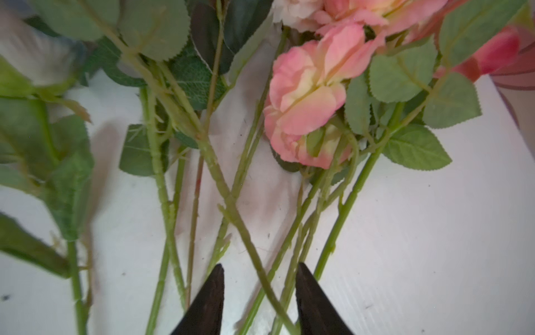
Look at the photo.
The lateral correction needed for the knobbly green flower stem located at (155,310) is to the left.
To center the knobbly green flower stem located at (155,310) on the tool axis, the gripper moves 0.069 m left and 0.054 m down.
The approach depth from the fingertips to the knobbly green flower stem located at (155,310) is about 0.014 m.
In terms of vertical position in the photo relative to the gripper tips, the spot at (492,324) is further down.
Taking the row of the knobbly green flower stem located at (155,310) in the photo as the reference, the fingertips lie above it.
